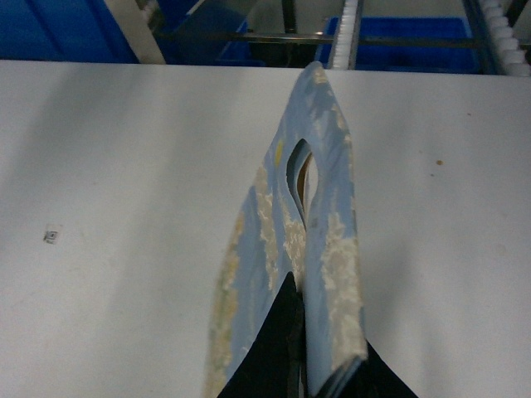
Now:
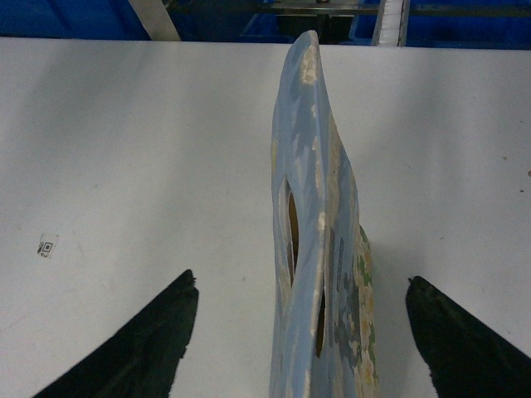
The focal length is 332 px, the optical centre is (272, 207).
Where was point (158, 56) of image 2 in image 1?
[146, 77]
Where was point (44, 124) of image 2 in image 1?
[45, 134]
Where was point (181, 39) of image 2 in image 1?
[166, 62]
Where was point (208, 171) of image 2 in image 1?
[192, 169]
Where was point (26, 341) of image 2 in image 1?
[37, 313]
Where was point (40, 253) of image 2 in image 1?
[46, 240]
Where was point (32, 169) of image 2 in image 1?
[35, 172]
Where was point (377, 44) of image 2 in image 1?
[332, 67]
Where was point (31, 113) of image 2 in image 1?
[32, 124]
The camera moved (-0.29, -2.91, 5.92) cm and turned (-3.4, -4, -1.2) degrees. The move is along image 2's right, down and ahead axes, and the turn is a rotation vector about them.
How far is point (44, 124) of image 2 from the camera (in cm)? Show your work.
Match in image 1: (45, 134)
Lens distortion: small
Without the rotation = (45, 134) rotated by (3.4, 4, 1.2) degrees = (76, 112)
Disparity in x = 76 − 44 = 32 px
Pixels from centre = 76 − 272 = -196 px
Depth = (focal length × move right − pixels from centre × move ahead) ÷ disparity = (332 × (-0.29) − (-196) × 5.92) ÷ 32 = (-96.28 − (-1160.32)) ÷ 32 = 1064.04 ÷ 32 = 33.3 cm
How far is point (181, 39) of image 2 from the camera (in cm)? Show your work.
Match in image 1: (166, 62)
Lens distortion: small
Without the rotation = (166, 62) rotated by (3.4, 4, 1.2) degrees = (192, 39)
Disparity in x = 192 − 181 = 11 px
Pixels from centre = 192 − 272 = -80 px
Depth = (focal length × move right − pixels from centre × move ahead) ÷ disparity = (332 × (-0.29) − (-80) × 5.92) ÷ 11 = (-96.28 − (-473.6)) ÷ 11 = 377.32 ÷ 11 = 34.3 cm
